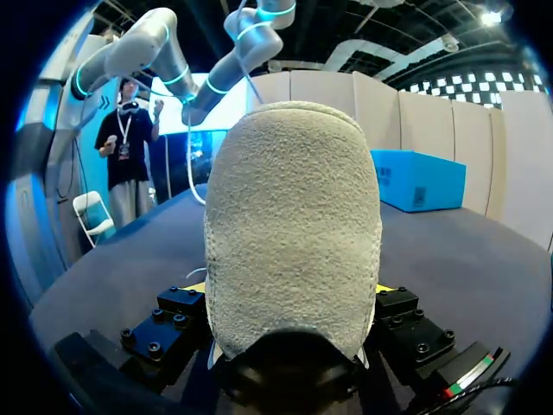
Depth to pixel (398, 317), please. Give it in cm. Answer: 6.3 centimetres
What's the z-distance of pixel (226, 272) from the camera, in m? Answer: 0.058 metres
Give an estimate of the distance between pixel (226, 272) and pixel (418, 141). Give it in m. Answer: 2.452 metres
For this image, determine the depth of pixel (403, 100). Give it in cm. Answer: 164.8 centimetres
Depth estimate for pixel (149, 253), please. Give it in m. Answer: 0.194 metres
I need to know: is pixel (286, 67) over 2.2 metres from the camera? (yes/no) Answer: Yes
